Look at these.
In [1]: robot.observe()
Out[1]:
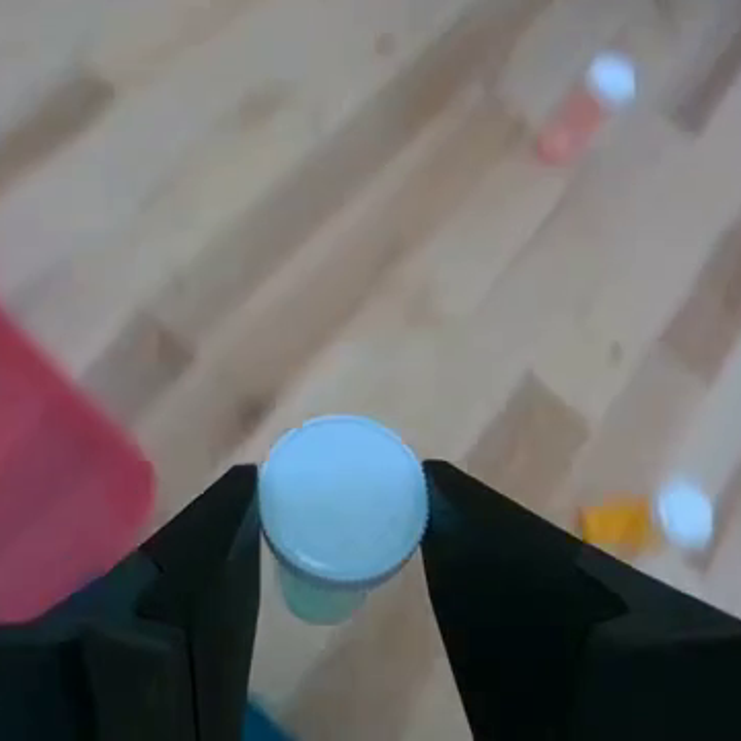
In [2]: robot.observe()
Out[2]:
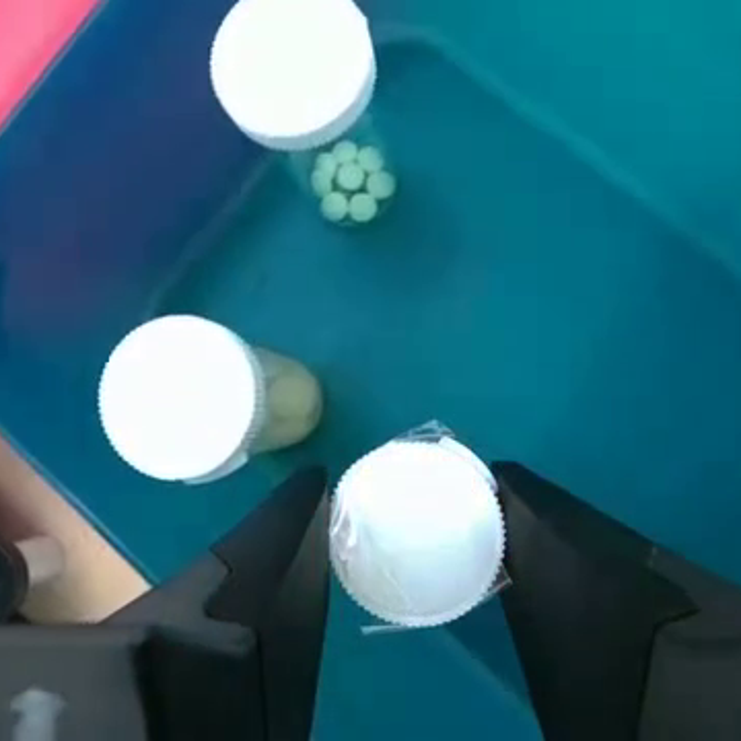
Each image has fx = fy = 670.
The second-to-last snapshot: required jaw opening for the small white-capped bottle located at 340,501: 2.4 centimeters.
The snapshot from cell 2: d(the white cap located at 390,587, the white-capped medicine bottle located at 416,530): 0.9 centimeters.
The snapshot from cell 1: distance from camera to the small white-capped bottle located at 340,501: 9.1 centimeters.
